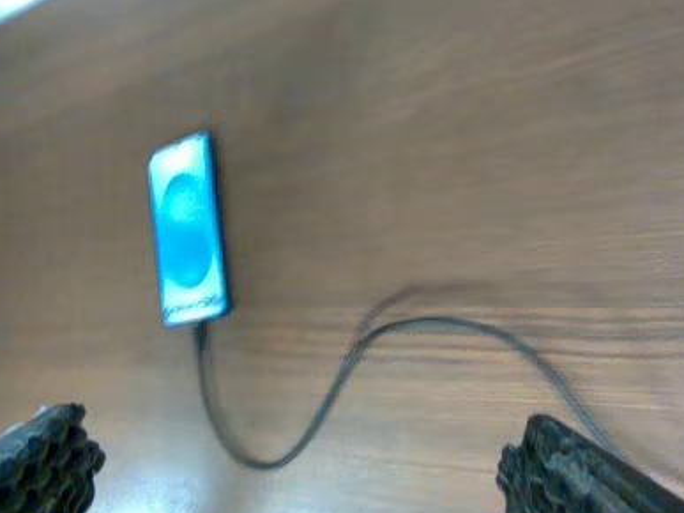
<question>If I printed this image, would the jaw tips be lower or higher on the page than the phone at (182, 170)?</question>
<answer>Lower.</answer>
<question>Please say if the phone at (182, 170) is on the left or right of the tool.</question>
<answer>Left.</answer>
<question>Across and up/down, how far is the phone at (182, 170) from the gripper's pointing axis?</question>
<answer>Left by 0.112 m and down by 0.094 m.</answer>
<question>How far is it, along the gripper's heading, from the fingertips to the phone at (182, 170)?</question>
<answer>Around 0.413 m.</answer>
